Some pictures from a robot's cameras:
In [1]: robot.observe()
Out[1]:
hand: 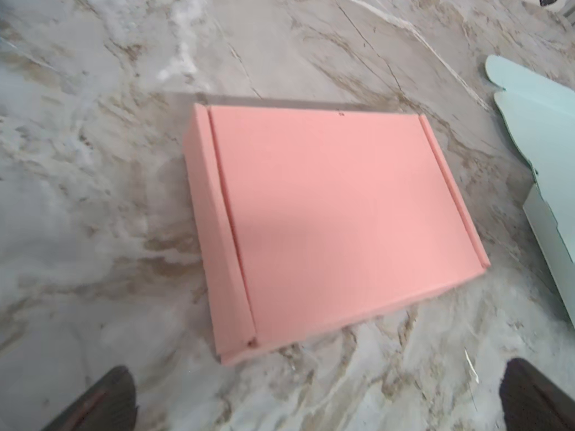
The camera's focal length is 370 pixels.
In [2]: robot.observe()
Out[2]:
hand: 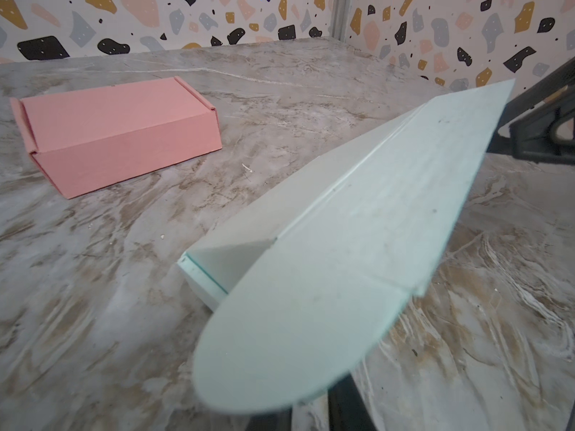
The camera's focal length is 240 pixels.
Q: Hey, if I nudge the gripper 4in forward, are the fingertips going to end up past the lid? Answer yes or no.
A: no
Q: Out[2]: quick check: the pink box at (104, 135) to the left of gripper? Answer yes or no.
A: yes
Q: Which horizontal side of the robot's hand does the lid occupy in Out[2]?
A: left
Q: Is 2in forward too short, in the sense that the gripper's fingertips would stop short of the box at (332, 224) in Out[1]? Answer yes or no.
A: yes
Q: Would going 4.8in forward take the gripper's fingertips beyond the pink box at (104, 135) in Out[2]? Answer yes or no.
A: no
